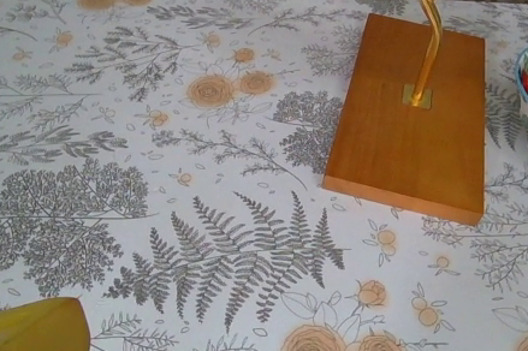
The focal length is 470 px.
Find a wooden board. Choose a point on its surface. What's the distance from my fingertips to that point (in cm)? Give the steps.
Where the fingertips would meet: at (319, 316), depth ≈ 9.4 cm
Wooden board: at (409, 120), depth ≈ 39.2 cm
Ahead = object depth - fingertip depth = 39.2 - 9.4 = 29.8 cm
Right of the fingertips ≈ 8.1 cm
Down from the fingertips ≈ -5.5 cm
Distance = √(ahead² + right² + down²) = √(29.8² + 8.1² + (-5.5)²) = 31.4 cm
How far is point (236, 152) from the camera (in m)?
0.378
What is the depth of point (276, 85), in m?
0.428
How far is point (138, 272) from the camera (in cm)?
30.9
